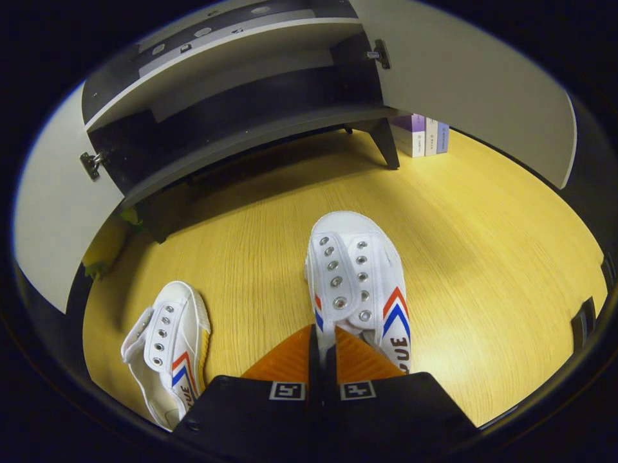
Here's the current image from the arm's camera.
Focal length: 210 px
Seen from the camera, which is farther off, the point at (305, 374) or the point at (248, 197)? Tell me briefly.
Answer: The point at (248, 197), I'd say.
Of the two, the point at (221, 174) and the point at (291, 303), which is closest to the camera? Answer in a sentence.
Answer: It looks like the point at (291, 303) is nearer.
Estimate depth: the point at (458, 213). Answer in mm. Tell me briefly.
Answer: Looks like 220 mm.
